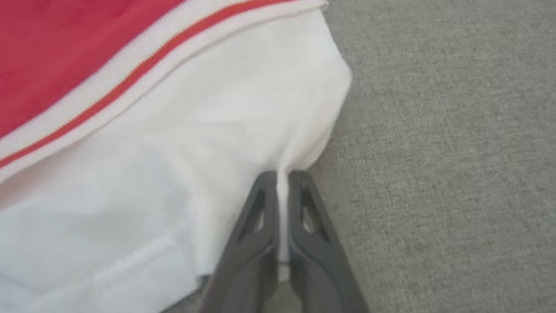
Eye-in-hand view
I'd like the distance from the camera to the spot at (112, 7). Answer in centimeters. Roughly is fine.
14 cm.
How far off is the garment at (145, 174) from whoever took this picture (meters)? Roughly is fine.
0.11 m.
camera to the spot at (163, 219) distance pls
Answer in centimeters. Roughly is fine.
11 cm.
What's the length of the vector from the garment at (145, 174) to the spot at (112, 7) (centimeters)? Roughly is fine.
7 cm.
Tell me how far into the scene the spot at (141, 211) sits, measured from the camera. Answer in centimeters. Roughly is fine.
11 cm.
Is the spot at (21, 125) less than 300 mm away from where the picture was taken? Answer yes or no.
Yes.
